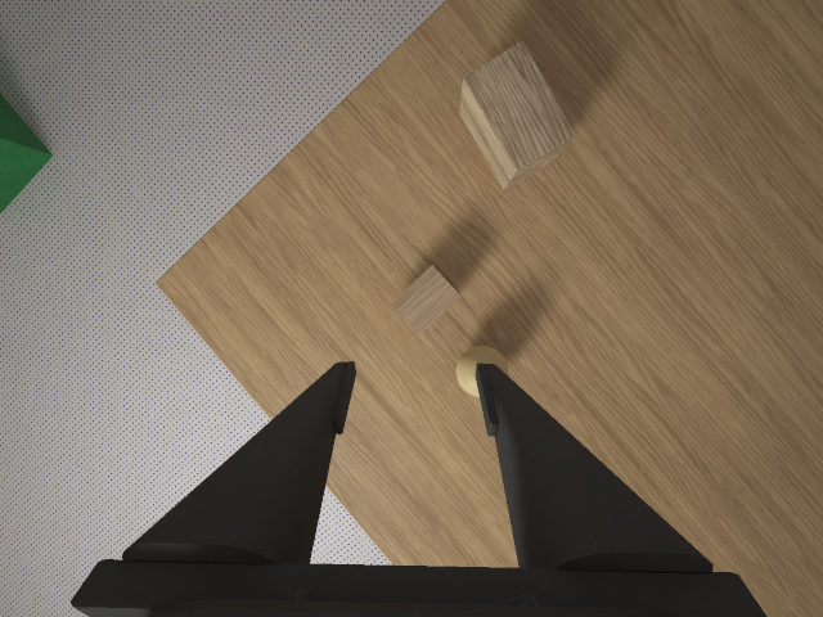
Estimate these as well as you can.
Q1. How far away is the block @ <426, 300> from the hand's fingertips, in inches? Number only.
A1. 5.9

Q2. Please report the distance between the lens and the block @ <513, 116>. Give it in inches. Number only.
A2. 8.9

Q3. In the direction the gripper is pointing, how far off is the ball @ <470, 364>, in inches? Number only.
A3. 4.3

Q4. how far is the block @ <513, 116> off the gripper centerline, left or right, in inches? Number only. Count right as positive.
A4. 2.7

